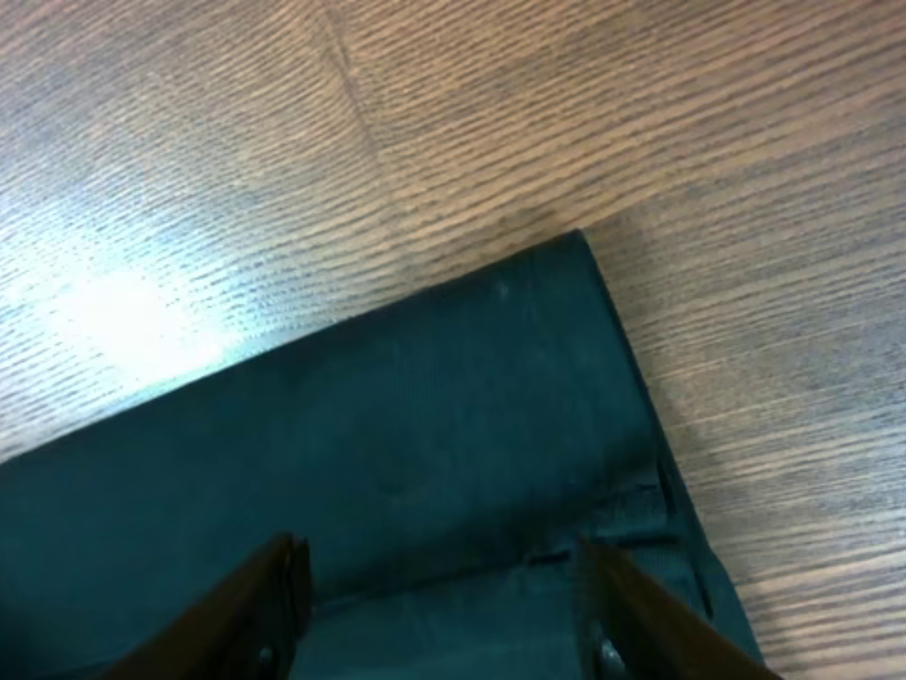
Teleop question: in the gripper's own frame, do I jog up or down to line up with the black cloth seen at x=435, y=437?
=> down
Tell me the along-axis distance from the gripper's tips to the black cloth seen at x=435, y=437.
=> 9.6 cm
